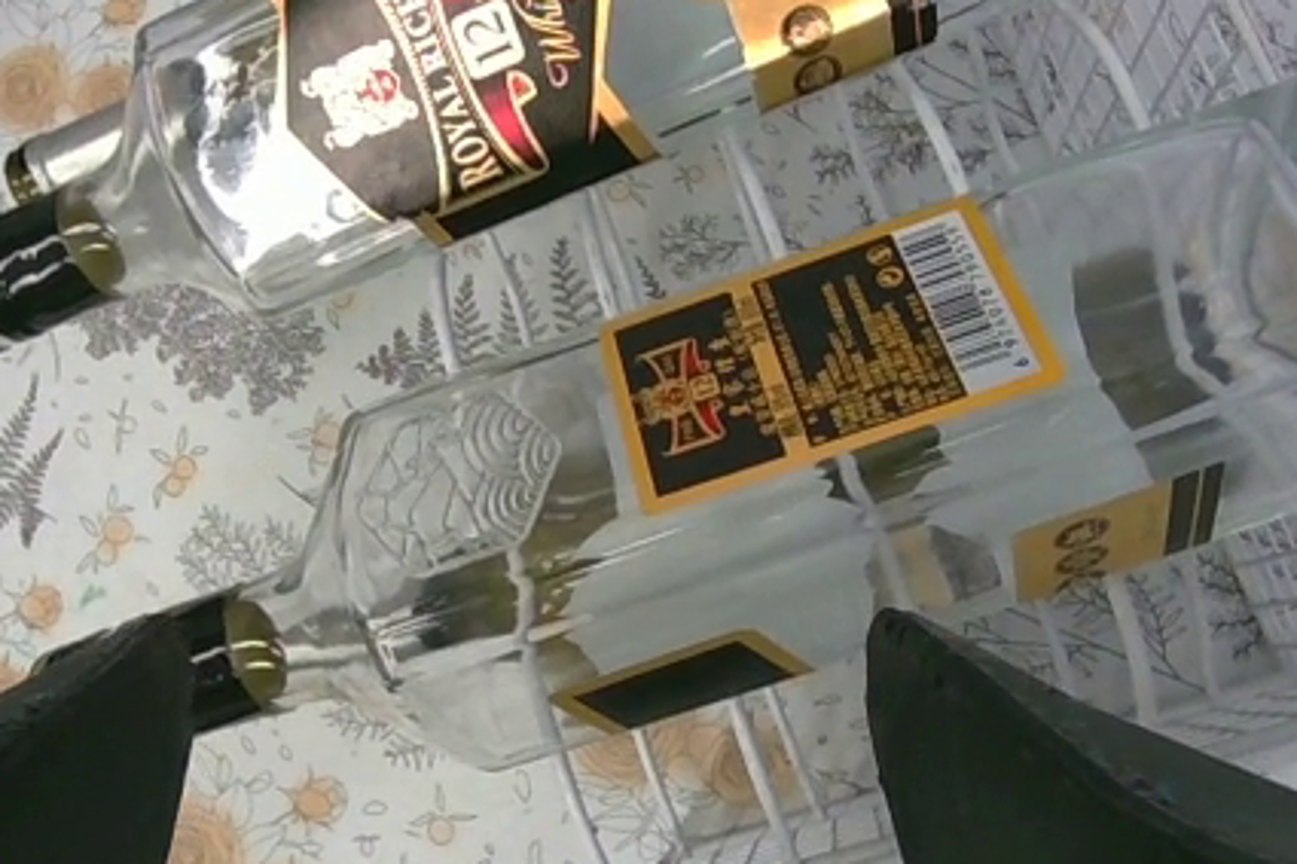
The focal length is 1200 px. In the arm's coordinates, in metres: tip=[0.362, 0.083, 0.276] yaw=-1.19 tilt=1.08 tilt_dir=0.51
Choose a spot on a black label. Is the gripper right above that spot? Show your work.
Black label: pixel (440, 35)
Where the gripper would land: (626, 675)
Error right in the picture ≈ -0.030 m
Error up in the picture ≈ 0.123 m
Picture right, in the arm's axes = (cos(yaw), sin(yaw)) = (cos(-1.19), sin(-1.19)) = (0.372, -0.928)
Picture up, in the arm's axes = (-sin(yaw), cos(yaw)) = (0.928, 0.372)
Move = error right · picture right + error up · picture up = -0.030 · (0.372, -0.928) + 0.123 · (0.928, 0.372) = (0.103, 0.074) m
New position = tip + move = (0.362, 0.083) + (0.103, 0.074) = (0.465, 0.157) m
Length of the move = √(0.103² + 0.074²) = 0.127 m
Lined up (within 0.02 m)? 0.127 ≥ 0.02, so no
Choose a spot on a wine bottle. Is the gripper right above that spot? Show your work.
Wine bottle: pixel (1206, 328)
Where the gripper would land: (626, 675)
Error right in the picture ≈ 0.099 m
Error up in the picture ≈ 0.052 m
Picture right, in the arm's axes = (cos(yaw), sin(yaw)) = (cos(-1.19), sin(-1.19)) = (0.372, -0.928)
Picture up, in the arm's axes = (-sin(yaw), cos(yaw)) = (0.928, 0.372)
Move = error right · picture right + error up · picture up = 0.099 · (0.372, -0.928) + 0.052 · (0.928, 0.372) = (0.085, -0.073) m
New position = tip + move = (0.362, 0.083) + (0.085, -0.073) = (0.447, 0.010) m
Length of the move = √(0.085² + (-0.073)²) = 0.112 m
Lined up (within 0.02 m)? 0.112 ≥ 0.02, so no
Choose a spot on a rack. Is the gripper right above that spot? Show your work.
Rack: pixel (1268, 660)
Where the gripper would land: (626, 675)
Error right in the picture ≈ 0.167 m
Error up in the picture ≈ 0.008 m
Picture right, in the arm's axes = (cos(yaw), sin(yaw)) = (cos(-1.19), sin(-1.19)) = (0.372, -0.928)
Picture up, in the arm's axes = (-sin(yaw), cos(yaw)) = (0.928, 0.372)
Move = error right · picture right + error up · picture up = 0.167 · (0.372, -0.928) + 0.008 · (0.928, 0.372) = (0.070, -0.152) m
New position = tip + move = (0.362, 0.083) + (0.070, -0.152) = (0.432, -0.069) m
Length of the move = √(0.070² + (-0.152)²) = 0.167 m
Lined up (within 0.02 m)? 0.167 ≥ 0.02, so no
